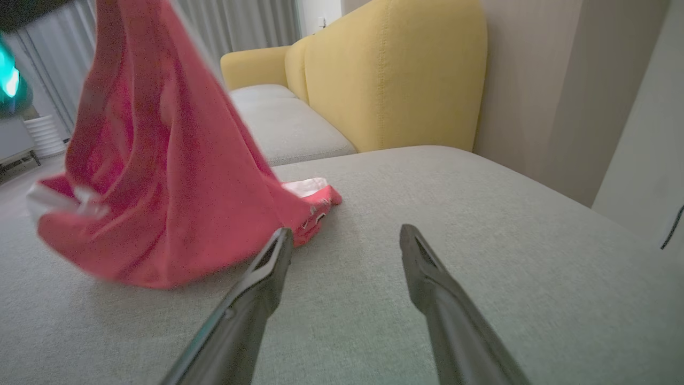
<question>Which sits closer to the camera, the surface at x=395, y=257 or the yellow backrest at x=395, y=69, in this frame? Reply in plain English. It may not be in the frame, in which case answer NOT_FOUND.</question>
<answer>The surface at x=395, y=257.</answer>
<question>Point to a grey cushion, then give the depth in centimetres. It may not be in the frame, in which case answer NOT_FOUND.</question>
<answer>x=400, y=192, 35.9 cm</answer>
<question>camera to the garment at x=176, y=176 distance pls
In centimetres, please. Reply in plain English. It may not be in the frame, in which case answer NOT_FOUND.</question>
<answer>Approximately 19.3 cm.</answer>
